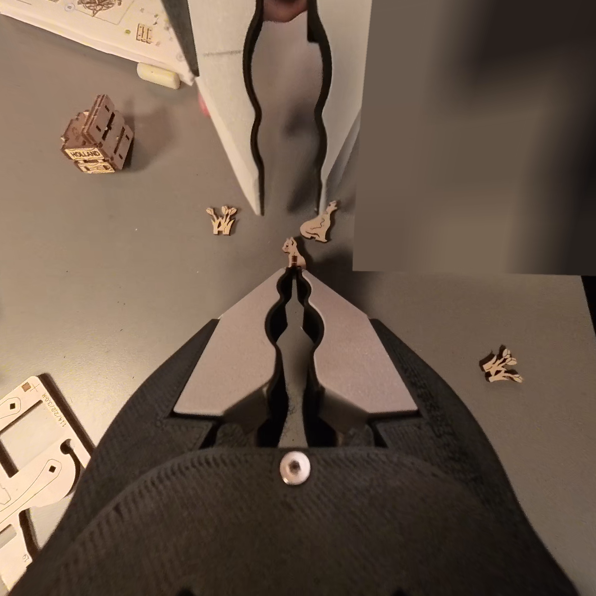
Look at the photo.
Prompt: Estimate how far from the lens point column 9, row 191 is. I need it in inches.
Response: 6.7 inches.

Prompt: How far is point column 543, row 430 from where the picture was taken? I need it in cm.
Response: 14.3 centimetres.

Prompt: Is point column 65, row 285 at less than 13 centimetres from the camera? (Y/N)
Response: N.

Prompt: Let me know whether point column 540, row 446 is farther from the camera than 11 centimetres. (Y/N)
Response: Y.

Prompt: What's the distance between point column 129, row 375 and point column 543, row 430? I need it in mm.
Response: 244 millimetres.

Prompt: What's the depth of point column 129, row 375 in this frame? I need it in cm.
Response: 15.0 centimetres.

